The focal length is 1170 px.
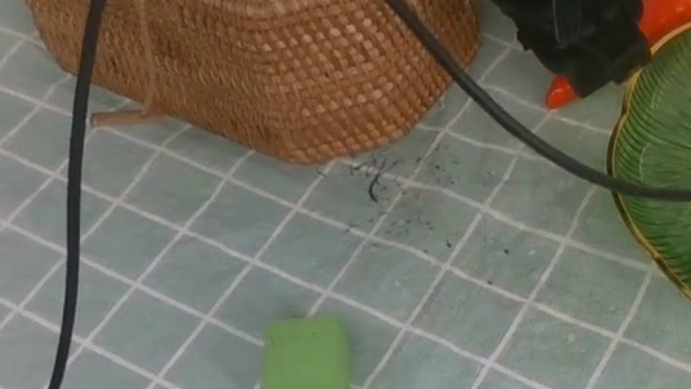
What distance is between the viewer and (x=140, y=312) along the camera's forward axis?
2.014 feet

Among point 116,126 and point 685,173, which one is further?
point 116,126

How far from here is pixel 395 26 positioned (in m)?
0.603

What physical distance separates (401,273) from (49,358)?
0.598 ft

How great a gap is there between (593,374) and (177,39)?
27.2cm

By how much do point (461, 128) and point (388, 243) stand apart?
8.7 cm

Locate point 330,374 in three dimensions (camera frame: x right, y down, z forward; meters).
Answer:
(-0.007, 0.082, 0.535)

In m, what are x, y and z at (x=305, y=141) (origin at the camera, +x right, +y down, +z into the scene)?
(-0.021, -0.029, 0.636)

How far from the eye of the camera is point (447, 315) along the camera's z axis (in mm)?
577

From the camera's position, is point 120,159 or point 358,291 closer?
point 358,291

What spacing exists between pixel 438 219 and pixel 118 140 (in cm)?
20.4

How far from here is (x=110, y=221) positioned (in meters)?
0.659

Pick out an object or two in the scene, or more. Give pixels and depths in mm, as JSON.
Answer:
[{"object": "complete green cube", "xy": [305, 366], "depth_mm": 537}]

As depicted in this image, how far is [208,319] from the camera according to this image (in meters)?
0.602

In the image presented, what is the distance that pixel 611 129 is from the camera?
2.092ft

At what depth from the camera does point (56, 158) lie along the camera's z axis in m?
0.699

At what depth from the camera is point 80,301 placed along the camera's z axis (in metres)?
0.625

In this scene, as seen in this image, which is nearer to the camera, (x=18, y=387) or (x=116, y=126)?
(x=18, y=387)
